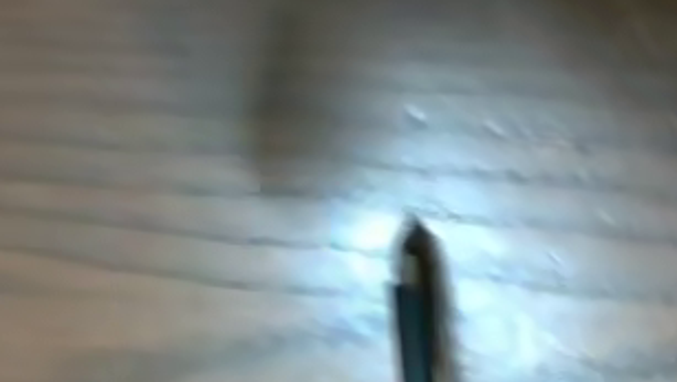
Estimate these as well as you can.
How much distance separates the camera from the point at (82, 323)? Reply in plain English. Measured from the camera, the point at (82, 323) is 15.2 cm away.
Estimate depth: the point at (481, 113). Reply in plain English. From the look of it, the point at (481, 113) is 11.6 cm from the camera.
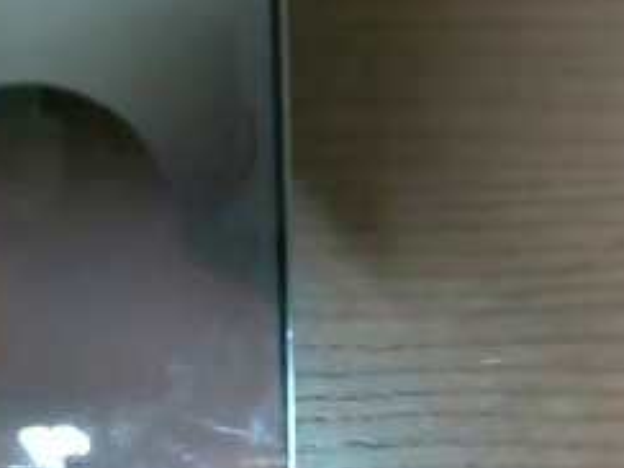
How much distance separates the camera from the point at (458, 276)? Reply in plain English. Measured from the camera, the point at (458, 276) is 14.7 cm away.
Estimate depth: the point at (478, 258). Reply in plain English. From the look of it, the point at (478, 258) is 14.7 cm from the camera.
